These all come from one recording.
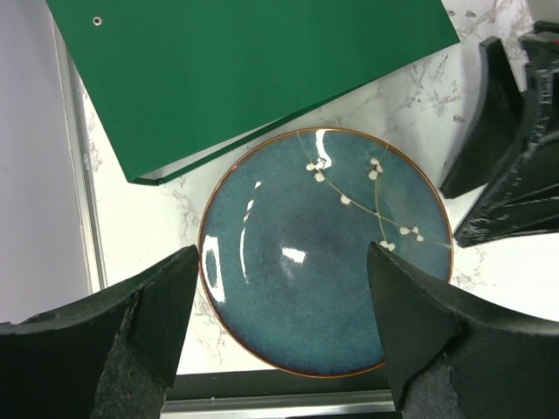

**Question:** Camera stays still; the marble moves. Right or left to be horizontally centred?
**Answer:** left

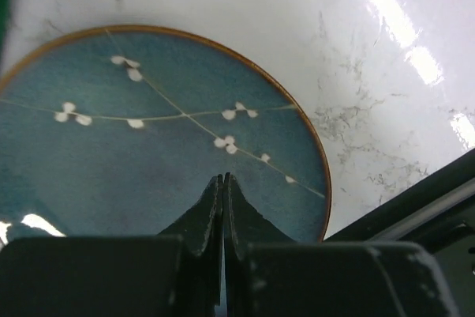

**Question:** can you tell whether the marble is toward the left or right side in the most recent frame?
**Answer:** right

